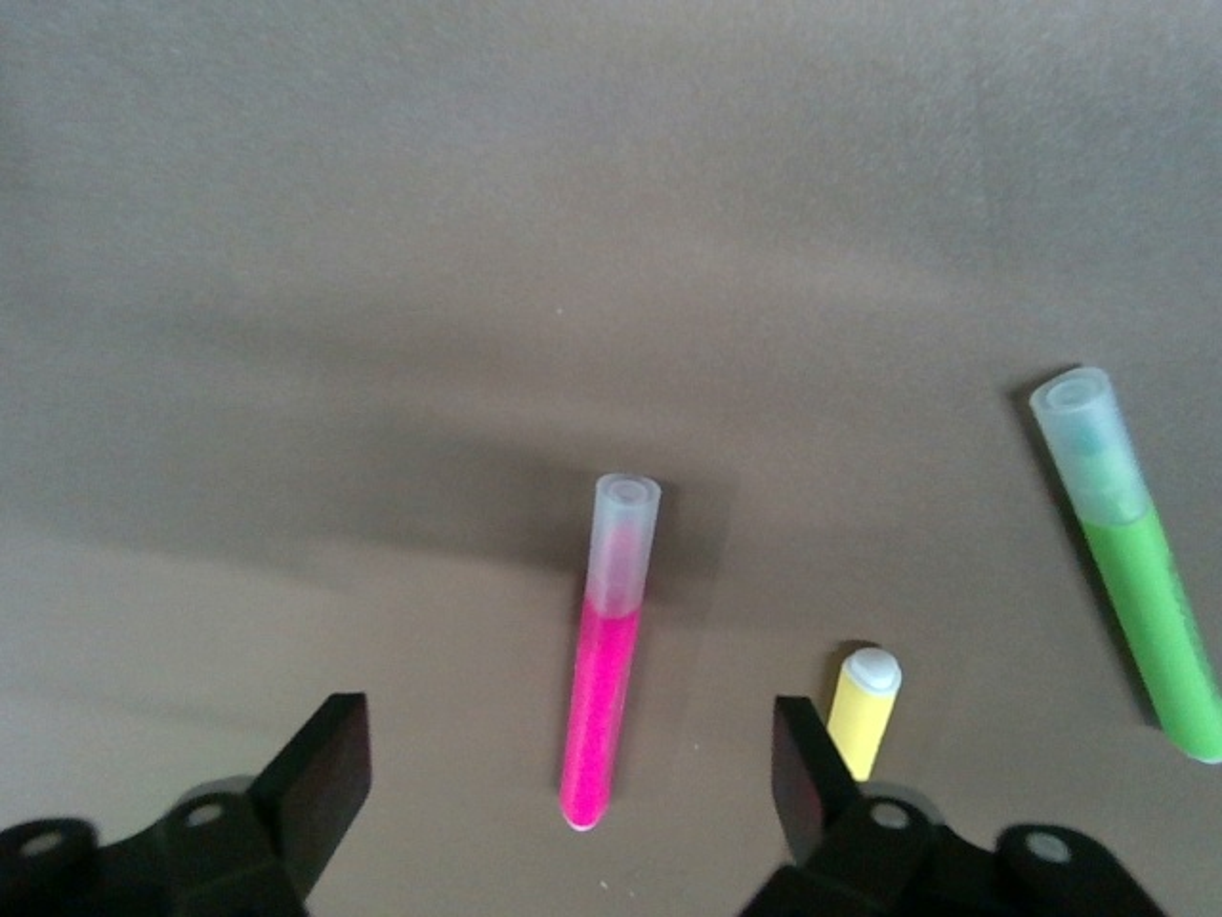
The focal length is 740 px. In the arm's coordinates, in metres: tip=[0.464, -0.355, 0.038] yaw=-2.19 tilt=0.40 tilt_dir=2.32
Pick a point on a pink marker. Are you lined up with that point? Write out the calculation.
Pink marker: pixel (606, 658)
Where the gripper would land: (589, 633)
Offset right in the picture ≈ 0.004 m
Offset up in the picture ≈ -0.009 m
Picture right, in the arm's axes = (cos(yaw), sin(yaw)) = (cos(-2.19), sin(-2.19)) = (-0.580, -0.814)
Picture up, in the arm's axes = (-sin(yaw), cos(yaw)) = (0.814, -0.580)
Move = offset right · picture right + offset up · picture up = 0.004 · (-0.580, -0.814) + (-0.009) · (0.814, -0.580) = (-0.010, 0.002) m
Target = tip + move = (0.464, -0.355) + (-0.010, 0.002) = (0.454, -0.353) m
Distance to move = √((-0.010)² + 0.002²) = 0.010 m
Lined up (within 0.02 m)? 0.010 < 0.02, so yes
